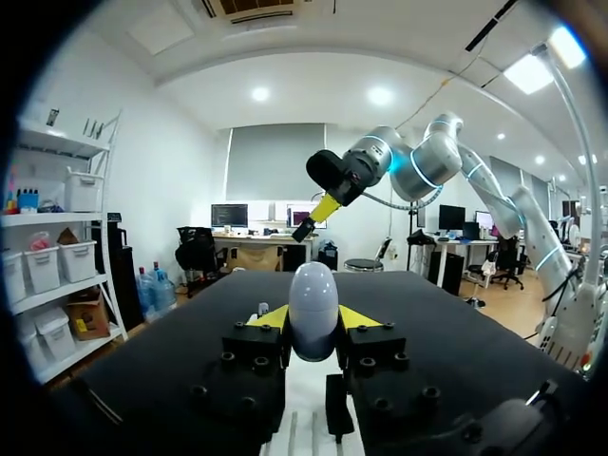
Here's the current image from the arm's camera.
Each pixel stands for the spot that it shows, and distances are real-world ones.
(1) Determine the distance from pixel (376, 75) to pixel (199, 366).
Solution: 2.36 meters
(2) Determine the distance from pixel (191, 280) to pixel (406, 383).
Solution: 2.85 meters
(3) Determine the distance from pixel (426, 319) to pixel (196, 191).
Solution: 3.00 meters
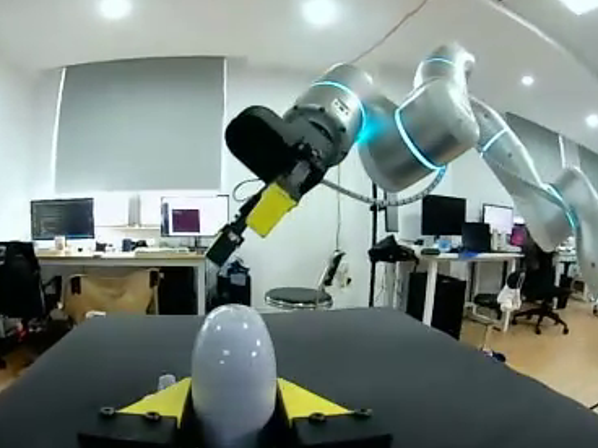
(4) Determine the distance from pixel (121, 153) to pixel (415, 221).
Solution: 2.68 meters
(5) Determine the distance from pixel (13, 341) to pixel (301, 187).
Solution: 2.45 meters
(6) Determine the distance from pixel (473, 224) to pixel (142, 395).
Solution: 3.07 meters
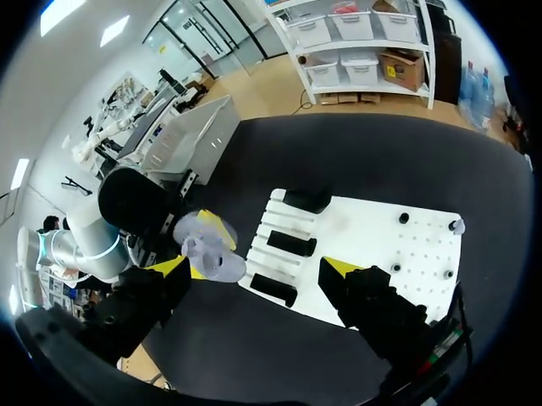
(7) Determine the distance from pixel (277, 232) to pixel (399, 282).
Solution: 0.17 meters
(8) Determine the distance from pixel (307, 322) to pixel (134, 143).
Solution: 1.70 meters
(9) Determine the distance from pixel (242, 325) to pixel (266, 160).
Solution: 0.28 meters
